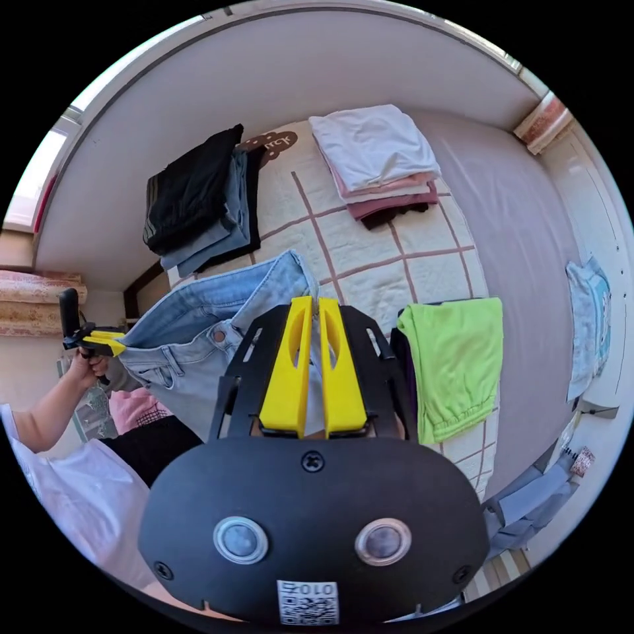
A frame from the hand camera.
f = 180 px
> Where along the depth axis is point <278, 214>, counting from the camera?
[A] 0.719 metres
[B] 0.429 metres
[C] 0.257 metres
[D] 1.203 metres
B
> Where along the depth axis is point <326, 191>, counting from the camera?
[A] 0.417 metres
[B] 0.184 metres
[C] 0.277 metres
A
> Where along the depth axis is point <306, 205>, counting from the camera?
[A] 0.606 metres
[B] 0.422 metres
B
> Where along the depth axis is point <284, 411>, counting from the camera?
[A] 0.065 metres
[B] 0.109 metres
A
> Where along the depth axis is point <463, 247>, counting from the camera?
[A] 0.247 metres
[B] 0.388 metres
[C] 0.158 metres
B
> Where along the depth axis is point <314, 224>, counting from the camera?
[A] 1.446 metres
[B] 0.228 metres
[C] 0.781 metres
[D] 0.422 metres
D
> Tell me the distance between point <278, 214> and point <463, 247>.
[A] 1.033 metres
[B] 0.513 metres
[C] 0.361 metres
[D] 0.728 metres
B
